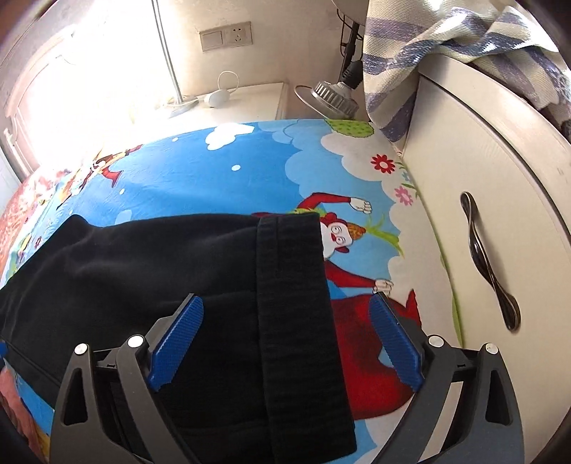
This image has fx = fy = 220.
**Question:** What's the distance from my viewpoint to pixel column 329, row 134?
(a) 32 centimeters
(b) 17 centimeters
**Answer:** (a) 32 centimeters

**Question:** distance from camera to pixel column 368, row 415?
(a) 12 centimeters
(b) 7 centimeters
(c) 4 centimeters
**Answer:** (a) 12 centimeters

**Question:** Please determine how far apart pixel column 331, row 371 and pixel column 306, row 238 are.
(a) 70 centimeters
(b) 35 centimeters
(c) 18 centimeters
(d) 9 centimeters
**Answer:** (d) 9 centimeters

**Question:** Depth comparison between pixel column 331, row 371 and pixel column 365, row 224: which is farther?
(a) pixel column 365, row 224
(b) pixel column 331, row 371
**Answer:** (a) pixel column 365, row 224

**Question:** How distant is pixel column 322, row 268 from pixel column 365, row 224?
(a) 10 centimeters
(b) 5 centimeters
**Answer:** (a) 10 centimeters

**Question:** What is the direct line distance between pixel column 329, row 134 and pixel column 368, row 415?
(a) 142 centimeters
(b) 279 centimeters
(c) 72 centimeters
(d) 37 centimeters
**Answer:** (d) 37 centimeters

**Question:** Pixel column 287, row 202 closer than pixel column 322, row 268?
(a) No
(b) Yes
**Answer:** (a) No

